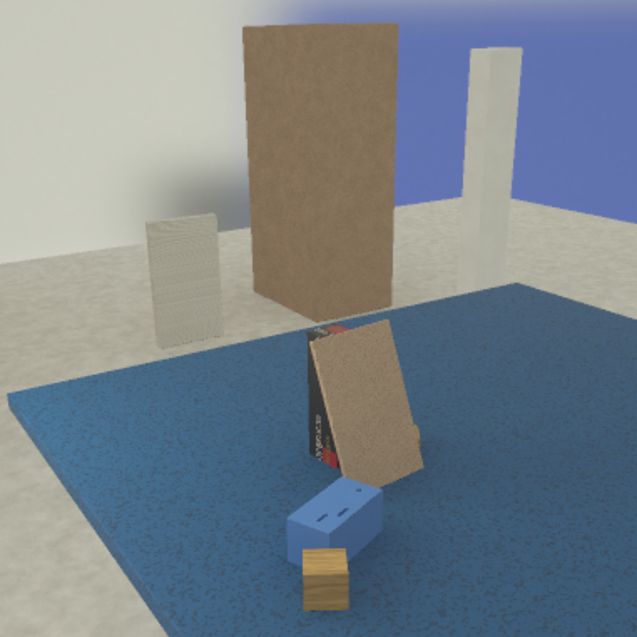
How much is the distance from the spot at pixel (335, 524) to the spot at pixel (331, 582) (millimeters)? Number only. 76
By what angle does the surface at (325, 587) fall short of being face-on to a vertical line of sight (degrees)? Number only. 90
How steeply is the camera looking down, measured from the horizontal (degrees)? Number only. 18
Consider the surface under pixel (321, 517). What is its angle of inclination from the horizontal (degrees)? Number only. 0
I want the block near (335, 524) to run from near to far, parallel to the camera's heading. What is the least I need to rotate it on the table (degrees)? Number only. 35
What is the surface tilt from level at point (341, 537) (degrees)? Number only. 89
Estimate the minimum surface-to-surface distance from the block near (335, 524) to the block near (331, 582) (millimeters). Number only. 9
